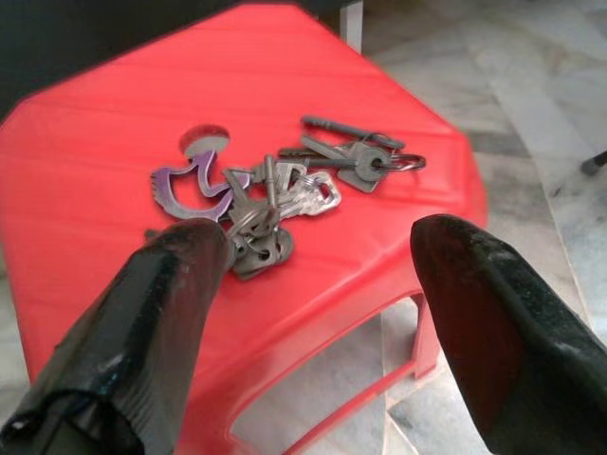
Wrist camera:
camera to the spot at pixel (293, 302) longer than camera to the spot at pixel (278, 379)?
no
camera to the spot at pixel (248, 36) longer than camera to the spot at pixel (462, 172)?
yes
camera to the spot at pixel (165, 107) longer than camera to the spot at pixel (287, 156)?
yes
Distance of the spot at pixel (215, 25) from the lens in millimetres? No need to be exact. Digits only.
314
